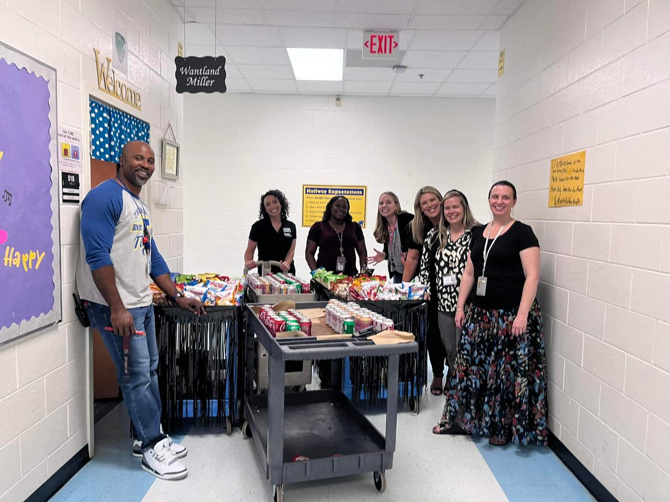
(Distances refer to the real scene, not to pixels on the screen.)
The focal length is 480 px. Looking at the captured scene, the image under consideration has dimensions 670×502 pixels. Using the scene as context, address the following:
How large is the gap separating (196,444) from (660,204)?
2.67 meters

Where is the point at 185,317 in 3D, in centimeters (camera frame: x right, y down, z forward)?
(-87, 39, 279)

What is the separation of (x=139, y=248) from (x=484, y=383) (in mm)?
2108

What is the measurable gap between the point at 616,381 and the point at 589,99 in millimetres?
1462

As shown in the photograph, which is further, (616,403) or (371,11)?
(371,11)

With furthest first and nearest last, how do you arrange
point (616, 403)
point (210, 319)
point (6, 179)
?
1. point (210, 319)
2. point (616, 403)
3. point (6, 179)

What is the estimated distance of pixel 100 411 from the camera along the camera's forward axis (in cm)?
315

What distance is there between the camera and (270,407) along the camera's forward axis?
6.97 feet

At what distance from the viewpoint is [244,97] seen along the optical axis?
20.5ft

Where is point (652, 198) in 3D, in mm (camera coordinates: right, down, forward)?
(1362, -224, 2057)

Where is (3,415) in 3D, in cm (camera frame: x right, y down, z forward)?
(-134, 67, 194)

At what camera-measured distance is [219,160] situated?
6.34m

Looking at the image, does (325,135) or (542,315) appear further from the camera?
(325,135)

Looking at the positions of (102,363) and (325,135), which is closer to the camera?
(102,363)

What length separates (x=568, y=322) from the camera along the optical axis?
2.73 metres

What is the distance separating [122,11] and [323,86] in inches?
125

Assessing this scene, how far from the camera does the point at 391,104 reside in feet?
20.7

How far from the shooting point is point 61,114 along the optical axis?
2316mm

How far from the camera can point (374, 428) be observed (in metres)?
2.47

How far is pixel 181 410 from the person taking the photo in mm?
2861

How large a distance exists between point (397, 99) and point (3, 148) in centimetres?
518

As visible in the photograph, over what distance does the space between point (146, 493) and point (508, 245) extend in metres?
2.29

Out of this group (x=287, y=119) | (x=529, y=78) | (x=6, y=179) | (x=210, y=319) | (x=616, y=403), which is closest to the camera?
(x=6, y=179)
